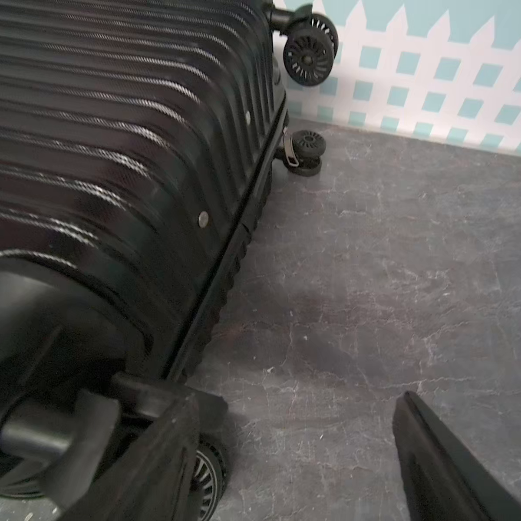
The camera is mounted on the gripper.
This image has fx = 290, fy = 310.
* **the caster wheel located at column 307, row 51 in-plane gripper correction:** Right by 0.4 in and up by 5.4 in
* **the caster wheel located at column 307, row 51 depth (from camera):** 14.3 in
